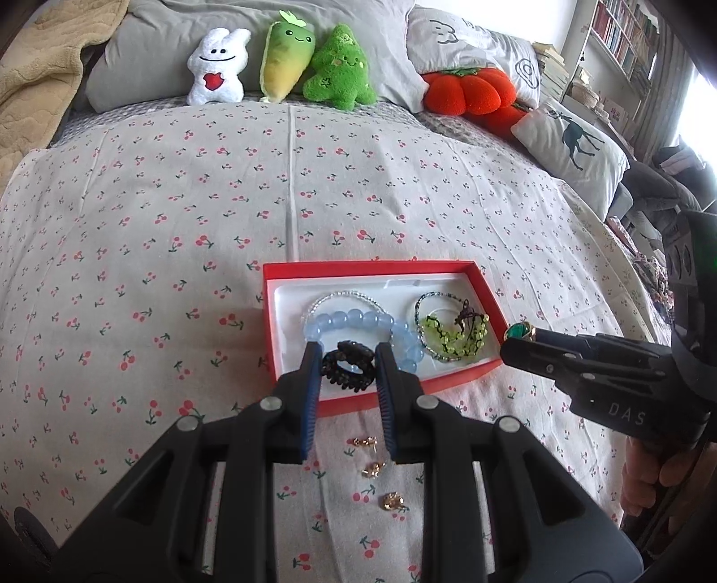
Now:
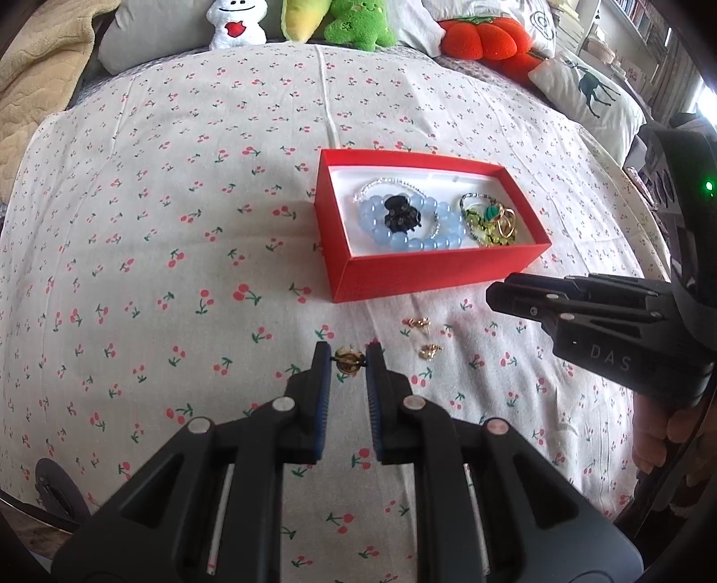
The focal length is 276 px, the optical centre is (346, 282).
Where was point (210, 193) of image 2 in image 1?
[161, 289]
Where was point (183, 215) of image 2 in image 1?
[135, 311]
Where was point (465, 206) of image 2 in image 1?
[424, 311]
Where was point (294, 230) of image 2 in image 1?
[240, 342]
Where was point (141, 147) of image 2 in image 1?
[104, 217]
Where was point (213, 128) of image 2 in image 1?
[173, 205]
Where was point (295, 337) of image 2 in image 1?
hidden
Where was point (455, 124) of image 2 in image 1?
[429, 199]
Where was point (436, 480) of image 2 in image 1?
on the gripper
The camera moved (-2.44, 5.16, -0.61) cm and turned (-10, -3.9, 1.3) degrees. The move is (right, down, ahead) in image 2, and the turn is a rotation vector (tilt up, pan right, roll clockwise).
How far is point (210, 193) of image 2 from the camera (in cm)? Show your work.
Same point in image 1: (161, 289)
Lens distortion: too large to triangulate
Depth by eye ≈ 20.9 cm
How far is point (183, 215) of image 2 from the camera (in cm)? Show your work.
Same point in image 1: (135, 311)
Lens distortion: too large to triangulate
Depth by eye ≈ 19.5 cm
